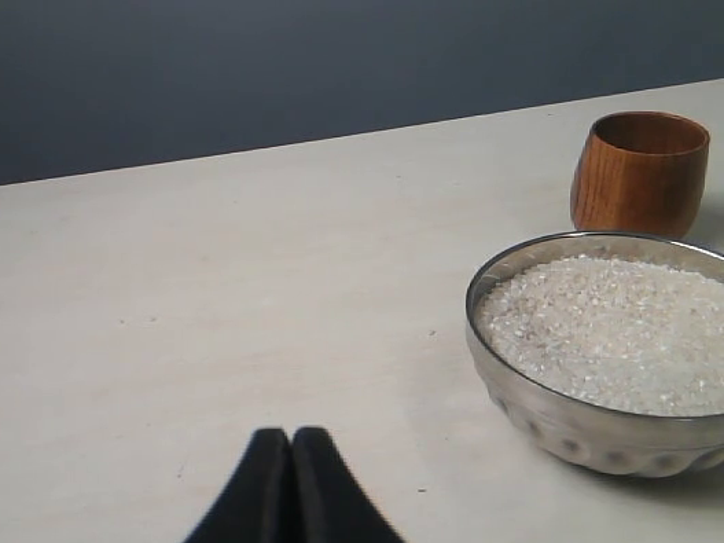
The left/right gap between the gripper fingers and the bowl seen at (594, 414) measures 12 centimetres to the right.
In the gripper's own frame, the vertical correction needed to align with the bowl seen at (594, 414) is 6 centimetres down.
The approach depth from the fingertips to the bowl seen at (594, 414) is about 13 centimetres.
